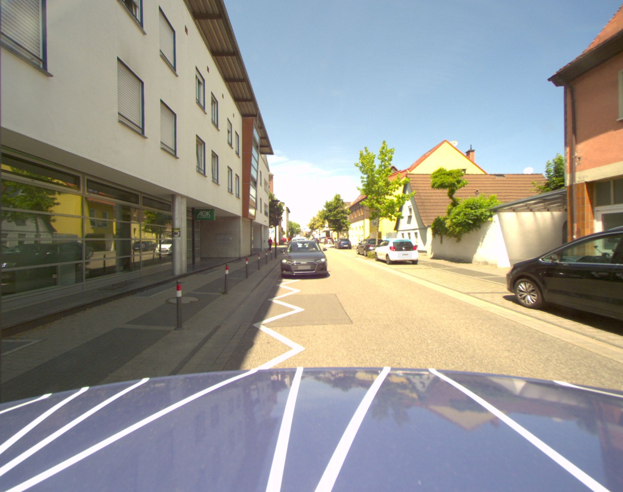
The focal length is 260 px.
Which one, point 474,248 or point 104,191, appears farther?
point 474,248

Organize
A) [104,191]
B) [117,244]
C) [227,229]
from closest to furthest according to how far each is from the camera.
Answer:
[104,191] < [117,244] < [227,229]

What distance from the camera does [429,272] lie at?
12266 millimetres

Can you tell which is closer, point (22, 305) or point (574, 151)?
point (22, 305)

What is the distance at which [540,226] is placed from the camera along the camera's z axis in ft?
40.6

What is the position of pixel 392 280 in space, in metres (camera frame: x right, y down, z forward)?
(3.11, 1.34, 10.16)

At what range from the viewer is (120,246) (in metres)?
8.65

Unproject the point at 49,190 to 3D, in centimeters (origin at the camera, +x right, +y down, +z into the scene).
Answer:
(-539, -113, 503)

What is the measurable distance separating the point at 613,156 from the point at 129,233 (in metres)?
15.6

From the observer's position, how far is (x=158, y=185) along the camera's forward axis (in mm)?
7267

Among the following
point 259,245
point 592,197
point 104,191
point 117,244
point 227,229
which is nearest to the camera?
point 104,191

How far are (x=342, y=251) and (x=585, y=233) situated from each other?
22.8 m

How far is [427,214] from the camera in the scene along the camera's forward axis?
64.9ft

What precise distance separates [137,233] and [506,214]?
1546cm

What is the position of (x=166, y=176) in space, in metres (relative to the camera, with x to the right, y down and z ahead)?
(-4.50, -2.17, 7.76)

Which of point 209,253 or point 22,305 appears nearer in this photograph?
point 22,305

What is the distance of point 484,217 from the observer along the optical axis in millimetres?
12867

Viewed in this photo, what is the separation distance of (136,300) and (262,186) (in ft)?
69.5

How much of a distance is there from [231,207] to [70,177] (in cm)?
950

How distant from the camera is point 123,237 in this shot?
350 inches

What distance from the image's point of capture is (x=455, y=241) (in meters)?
15.7

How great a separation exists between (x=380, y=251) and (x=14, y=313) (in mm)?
14918

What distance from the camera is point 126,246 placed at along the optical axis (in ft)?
29.8
